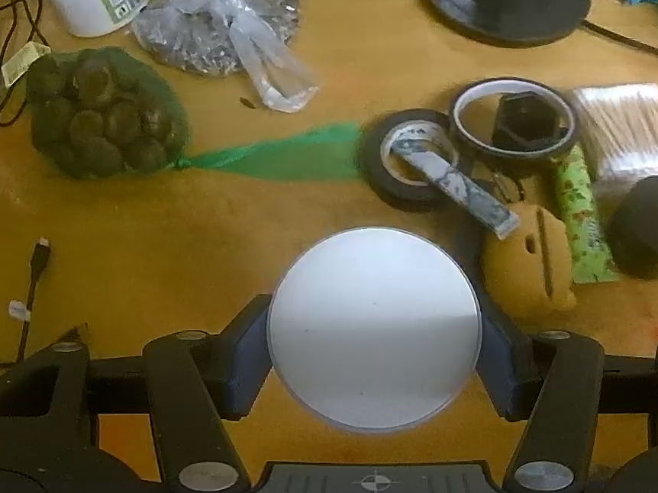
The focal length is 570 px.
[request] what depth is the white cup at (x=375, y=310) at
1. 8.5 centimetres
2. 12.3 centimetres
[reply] 2. 12.3 centimetres
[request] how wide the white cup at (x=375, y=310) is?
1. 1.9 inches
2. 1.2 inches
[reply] 1. 1.9 inches
